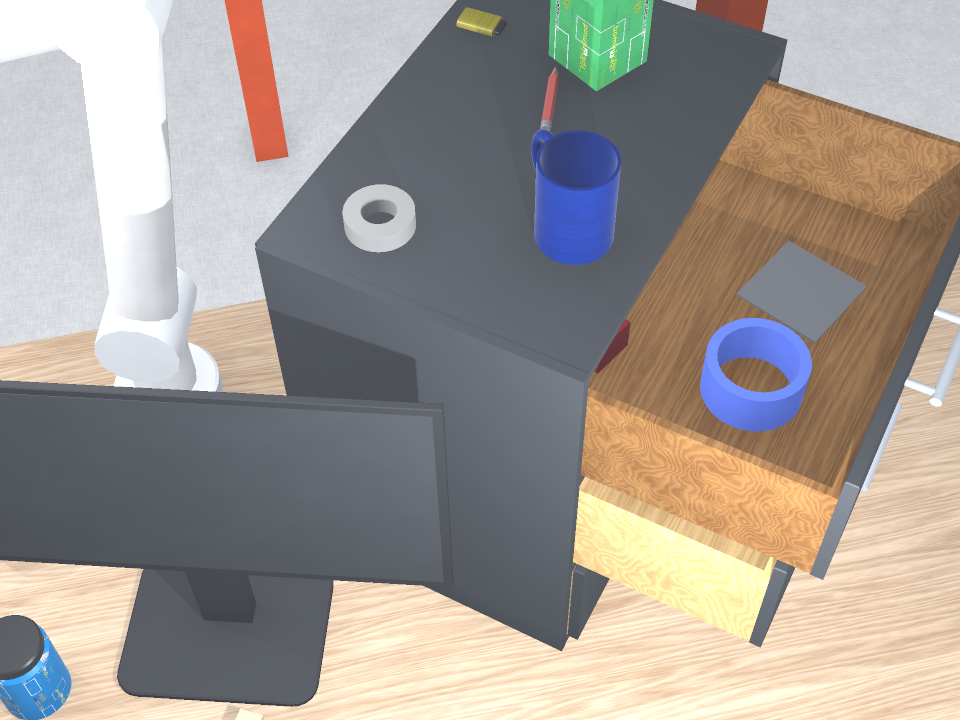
The spot at (922, 712) — depth, in metres? -> 1.46 metres
please estimate depth for the spot at (24, 487)
Measure in metres. -> 1.29 metres
Less than 6.7 metres between the lens and the spot at (207, 301)? Yes or no? -> yes
Is the tile located at (801, 291) more than 0.64 metres from where the picture was taken? Yes or no? -> yes
How far is the plug located at (481, 22) to the pencil located at (550, 100), in metres? -> 0.13 metres
